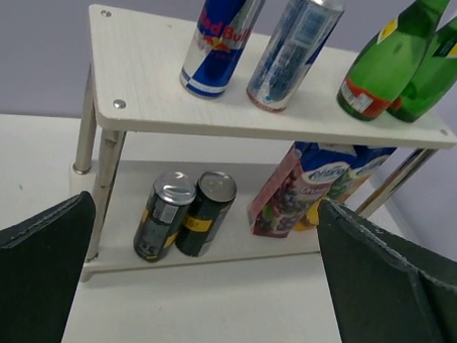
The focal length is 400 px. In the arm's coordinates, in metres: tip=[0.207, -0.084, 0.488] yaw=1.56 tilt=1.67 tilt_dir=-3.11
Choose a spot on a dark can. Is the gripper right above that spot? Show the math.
Dark can: pixel (208, 209)
Where the gripper would land: below the image
Gap right in the image ≈ 0.091 m
Gap up in the image ≈ 0.233 m
Image right, in the arm's axes = (cos(yaw), sin(yaw)) = (cos(1.56), sin(1.56)) = (0.011, 1.000)
Image up, in the arm's axes = (-sin(yaw), cos(yaw)) = (-1.000, 0.011)
Move = gap right * image right + gap up * image up = 0.091 * (0.011, 1.000) + 0.233 * (-1.000, 0.011) = (-0.232, 0.094) m
New position = tip + move = (0.207, -0.084) + (-0.232, 0.094) = (-0.025, 0.010) m
Distance to move = sqrt((-0.232)^2 + 0.094^2) = 0.250 m
Lined up (within 0.02 m)? 0.250 >= 0.02, so no
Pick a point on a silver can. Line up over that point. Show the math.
Silver can: pixel (314, 10)
Where the gripper would land: below the image
Gap right in the image ≈ 0.096 m
Gap up in the image ≈ 0.260 m
Image right, in the arm's axes = (cos(yaw), sin(yaw)) = (cos(1.56), sin(1.56)) = (0.011, 1.000)
Image up, in the arm's axes = (-sin(yaw), cos(yaw)) = (-1.000, 0.011)
Move = gap right * image right + gap up * image up = 0.096 * (0.011, 1.000) + 0.260 * (-1.000, 0.011) = (-0.259, 0.099) m
New position = tip + move = (0.207, -0.084) + (-0.259, 0.099) = (-0.052, 0.015) m
Distance to move = sqrt((-0.259)^2 + 0.099^2) = 0.277 m
Already lined up (within 0.02 m)? 0.277 >= 0.02, so no
